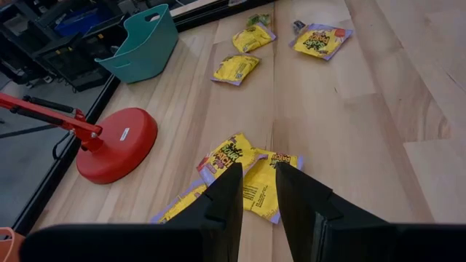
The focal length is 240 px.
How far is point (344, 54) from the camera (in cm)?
36.1
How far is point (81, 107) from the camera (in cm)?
244.9
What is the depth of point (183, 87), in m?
0.464
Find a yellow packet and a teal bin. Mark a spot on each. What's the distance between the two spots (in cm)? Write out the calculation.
Yellow packet: pixel (256, 36), depth ~ 47.0 cm
Teal bin: pixel (136, 64), depth ~ 50.1 cm
Difference in the image plane ~ 25.8 cm
Depth difference = 50.1 - 47.0 = 3.1 cm
Total distance = sqrt(difference in the image plane**2 + depth difference**2) = sqrt(25.8**2 + 3.1**2) = 26.0 cm
